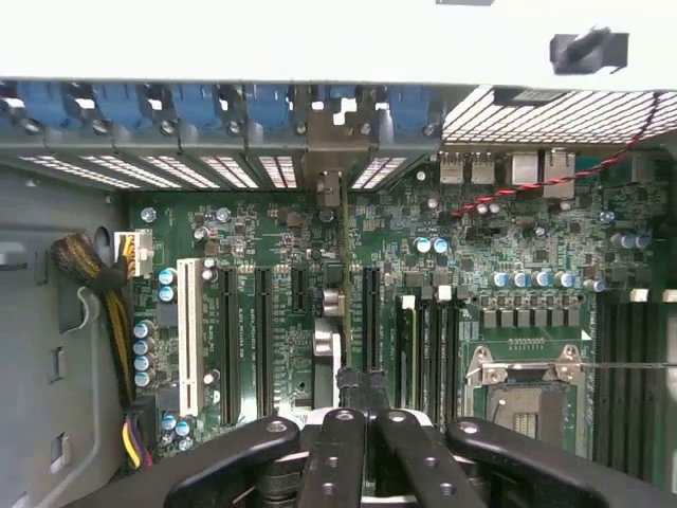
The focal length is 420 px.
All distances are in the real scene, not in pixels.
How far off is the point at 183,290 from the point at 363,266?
0.330 feet

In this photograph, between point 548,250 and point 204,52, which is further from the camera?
point 548,250

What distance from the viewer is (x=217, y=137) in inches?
5.06

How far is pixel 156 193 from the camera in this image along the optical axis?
23.4 centimetres

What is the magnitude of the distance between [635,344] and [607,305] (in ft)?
0.103

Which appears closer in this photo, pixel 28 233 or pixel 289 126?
pixel 289 126

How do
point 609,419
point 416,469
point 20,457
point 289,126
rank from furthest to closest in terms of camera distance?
point 609,419 > point 20,457 > point 289,126 > point 416,469

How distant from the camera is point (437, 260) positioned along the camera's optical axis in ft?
0.804

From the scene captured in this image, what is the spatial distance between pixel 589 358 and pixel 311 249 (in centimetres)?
18.3

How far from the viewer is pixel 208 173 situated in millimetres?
176

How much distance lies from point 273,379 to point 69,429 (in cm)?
10.1

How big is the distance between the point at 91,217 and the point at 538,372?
264 millimetres

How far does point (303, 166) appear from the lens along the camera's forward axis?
16.0 cm

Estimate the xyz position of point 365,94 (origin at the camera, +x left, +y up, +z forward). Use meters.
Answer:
(-0.009, 0.051, 0.130)

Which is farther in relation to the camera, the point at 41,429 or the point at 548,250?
the point at 548,250

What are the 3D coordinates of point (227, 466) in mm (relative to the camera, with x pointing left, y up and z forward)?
(23, -43, 87)

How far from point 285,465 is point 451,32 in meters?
0.102

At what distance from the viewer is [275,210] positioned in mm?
238

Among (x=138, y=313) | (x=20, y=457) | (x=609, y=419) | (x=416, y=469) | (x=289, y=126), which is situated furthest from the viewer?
(x=609, y=419)

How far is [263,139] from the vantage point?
129 mm

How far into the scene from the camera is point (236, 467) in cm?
8.8

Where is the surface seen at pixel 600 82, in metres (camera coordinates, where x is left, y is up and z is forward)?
(-0.061, 0.041, 0.095)

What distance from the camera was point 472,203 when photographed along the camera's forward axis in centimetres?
22.0
